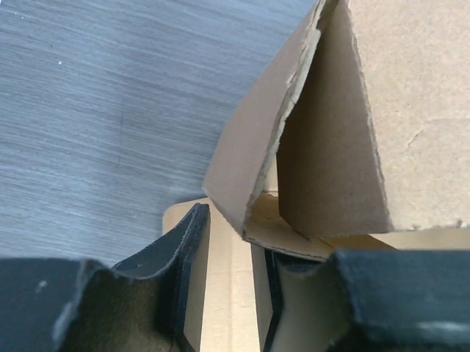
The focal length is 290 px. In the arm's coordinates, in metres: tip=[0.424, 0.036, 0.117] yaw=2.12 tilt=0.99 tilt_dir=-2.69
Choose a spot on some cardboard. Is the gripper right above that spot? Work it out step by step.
Cardboard: at (229, 320)
Where the gripper would land: (213, 210)
Offset right in the image ≈ 0.014 m
Offset up in the image ≈ -0.094 m
Image right, in the arm's axes = (cos(yaw), sin(yaw)) = (cos(2.12), sin(2.12)) = (-0.522, 0.853)
Image up, in the arm's axes = (-sin(yaw), cos(yaw)) = (-0.853, -0.522)
Move = offset right × image right + offset up × image up = 0.014 × (-0.522, 0.853) + (-0.094) × (-0.853, -0.522) = (0.073, 0.061) m
New position = tip + move = (0.424, 0.036) + (0.073, 0.061) = (0.497, 0.097) m
Distance to move = √(0.073² + 0.061²) = 0.095 m
Lined up (within 0.02 m)? 0.095 ≥ 0.02, so no
